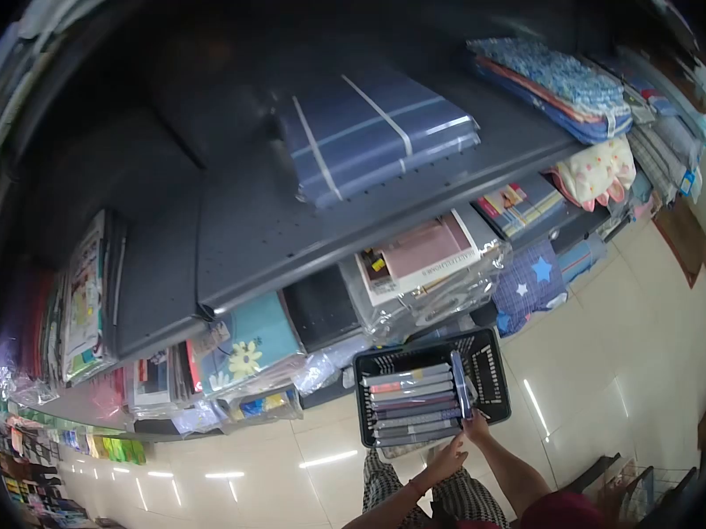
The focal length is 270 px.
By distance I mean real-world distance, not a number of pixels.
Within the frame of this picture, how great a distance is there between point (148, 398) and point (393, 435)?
0.73 m

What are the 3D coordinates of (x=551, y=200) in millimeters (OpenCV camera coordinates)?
(535, -170, 568)

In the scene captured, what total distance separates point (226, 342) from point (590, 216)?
1402mm

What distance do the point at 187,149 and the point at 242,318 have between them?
39.8 cm

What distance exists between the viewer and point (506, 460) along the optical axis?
1.215 feet

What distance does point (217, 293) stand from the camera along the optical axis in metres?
0.33

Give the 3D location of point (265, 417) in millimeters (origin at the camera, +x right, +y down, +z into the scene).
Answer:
(-440, 776, 1157)

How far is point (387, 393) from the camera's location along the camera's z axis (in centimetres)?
70.9

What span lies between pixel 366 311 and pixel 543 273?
25.03 inches

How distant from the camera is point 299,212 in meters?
0.36

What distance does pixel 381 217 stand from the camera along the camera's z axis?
326 mm

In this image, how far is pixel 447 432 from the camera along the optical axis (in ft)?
2.04

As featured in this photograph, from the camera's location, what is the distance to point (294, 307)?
69.0cm

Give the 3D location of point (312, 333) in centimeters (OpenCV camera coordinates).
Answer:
(-9.6, 16.6, 62.9)

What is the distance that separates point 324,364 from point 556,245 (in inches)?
37.66

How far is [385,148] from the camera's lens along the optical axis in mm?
300

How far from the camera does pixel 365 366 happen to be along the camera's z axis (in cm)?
91.1

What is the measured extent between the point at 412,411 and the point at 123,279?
804 mm
